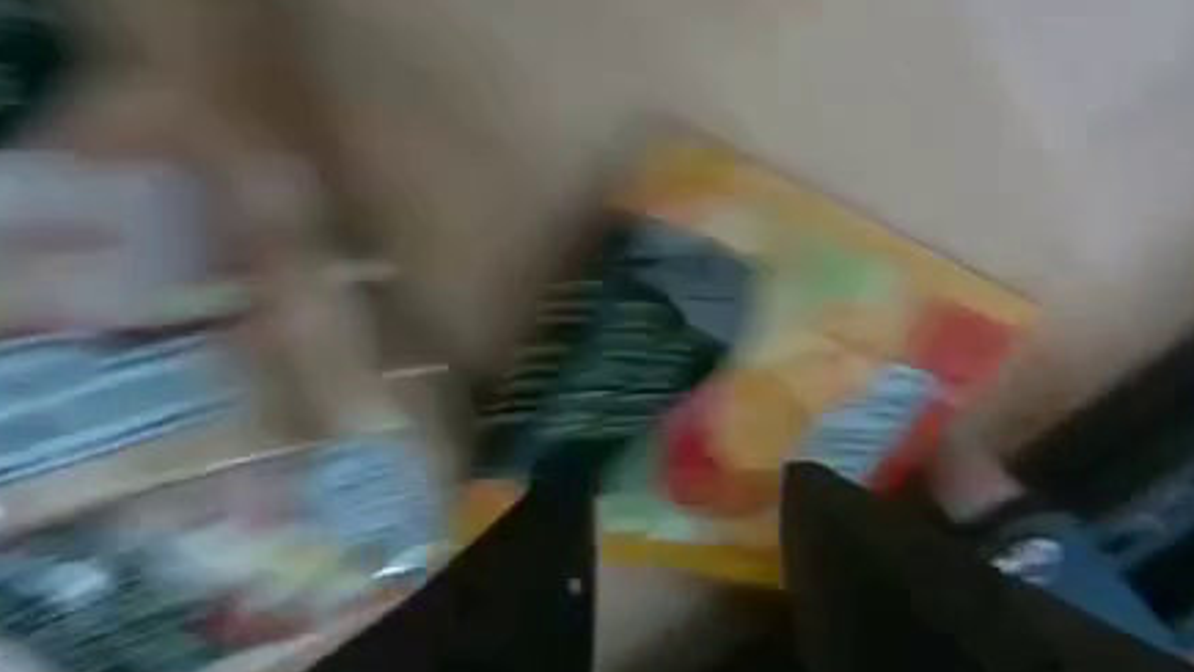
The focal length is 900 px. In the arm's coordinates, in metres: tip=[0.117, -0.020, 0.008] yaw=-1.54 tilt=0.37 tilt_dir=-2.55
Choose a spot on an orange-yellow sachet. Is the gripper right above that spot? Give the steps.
Orange-yellow sachet: pixel (782, 403)
Spot straight below the gripper: (655, 392)
Error right in the picture ≈ 0.020 m
Error up in the picture ≈ -0.007 m
Picture right, in the arm's axes = (cos(yaw), sin(yaw)) = (cos(-1.54), sin(-1.54)) = (0.031, -1.000)
Picture up, in the arm's axes = (-sin(yaw), cos(yaw)) = (1.000, 0.031)
Move = error right × picture right + error up × picture up = 0.020 × (0.031, -1.000) + (-0.007) × (1.000, 0.031) = (-0.006, -0.020) m
New position = tip + move = (0.117, -0.020) + (-0.006, -0.020) = (0.111, -0.040) m
Length of the move = √((-0.006)² + (-0.020)²) = 0.021 m
Lined up (within 0.02 m)? 0.021 ≥ 0.02, so no
